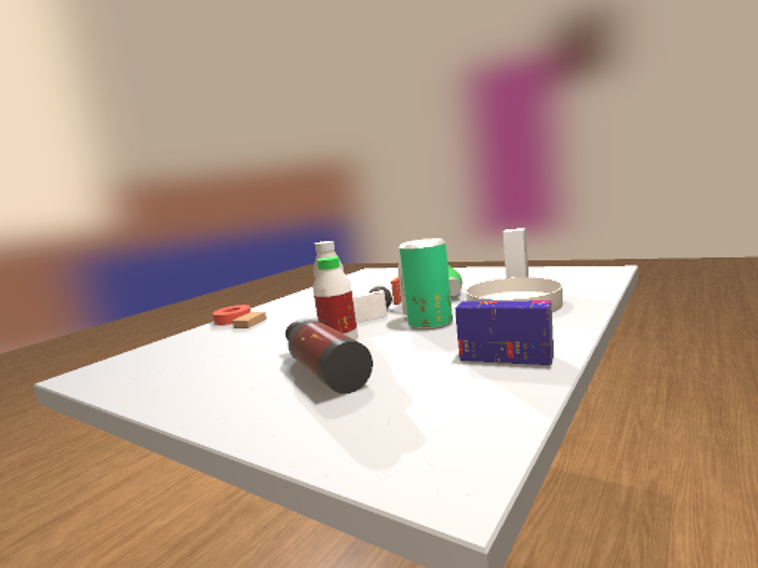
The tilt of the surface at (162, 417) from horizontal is 0 degrees.
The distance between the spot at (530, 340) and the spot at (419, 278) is 19.2 centimetres.
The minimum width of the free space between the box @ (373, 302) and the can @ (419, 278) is 6.1 centimetres.
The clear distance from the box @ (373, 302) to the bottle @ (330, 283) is 4.6 centimetres.
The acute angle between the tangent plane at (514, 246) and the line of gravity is 0 degrees.
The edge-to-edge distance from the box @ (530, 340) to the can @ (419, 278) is 9.8 centimetres.
